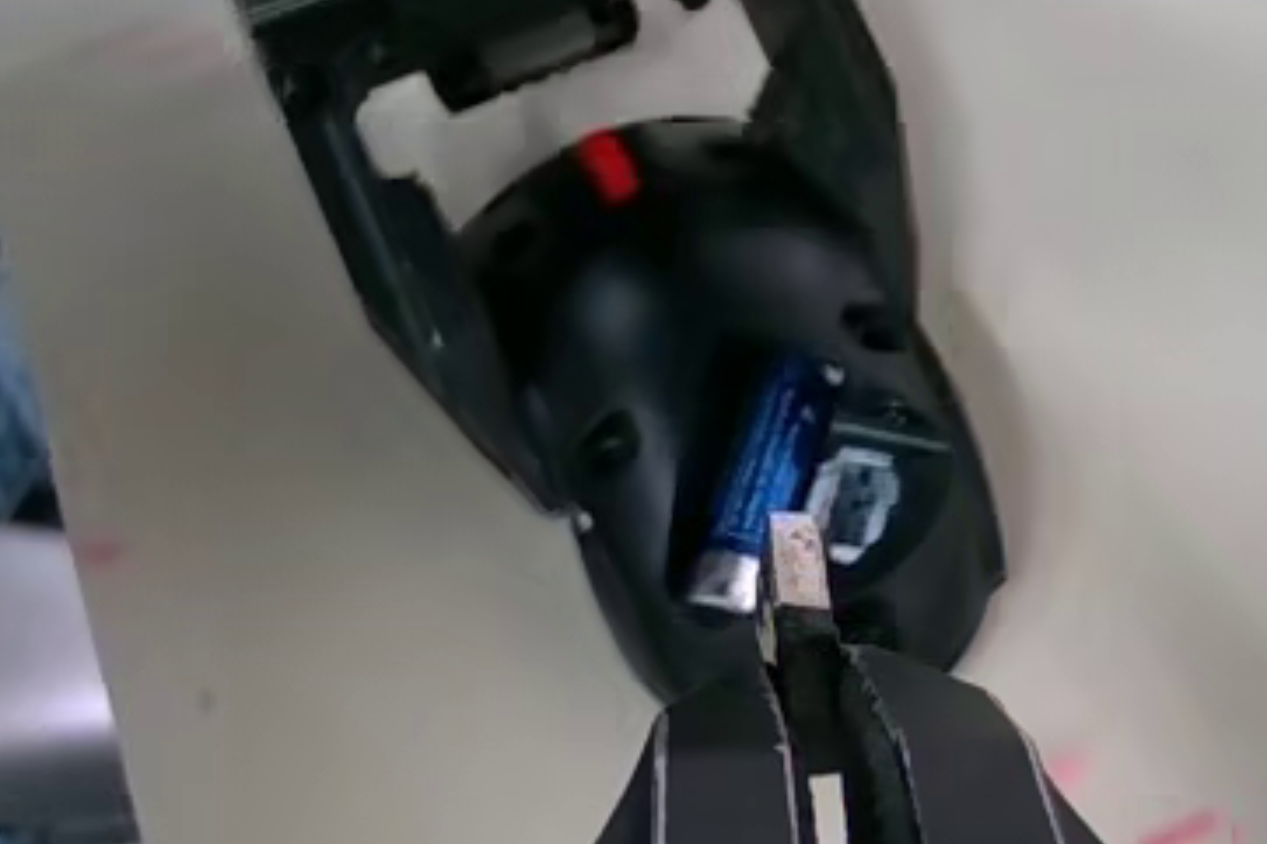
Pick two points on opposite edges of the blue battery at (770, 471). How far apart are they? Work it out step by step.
Physical size ~ 3.7 cm
Edge pixels: (719, 608), (811, 362)
Size in pixels = sqrt((811 - 719)**2 + (608 - 362)**2) = 263 px
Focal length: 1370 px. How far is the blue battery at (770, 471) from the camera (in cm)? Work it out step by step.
Distance from the camera = focal length * physical size / size in pixels = 1370 * 3.7 / 263 = 19.3 cm
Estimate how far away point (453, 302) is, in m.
0.202
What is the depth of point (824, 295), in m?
0.199
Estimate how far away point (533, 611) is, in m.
0.218
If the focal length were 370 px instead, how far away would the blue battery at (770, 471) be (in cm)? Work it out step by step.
Distance from the camera = focal length * physical size / size in pixels = 370 * 3.7 / 263 = 5.2 cm
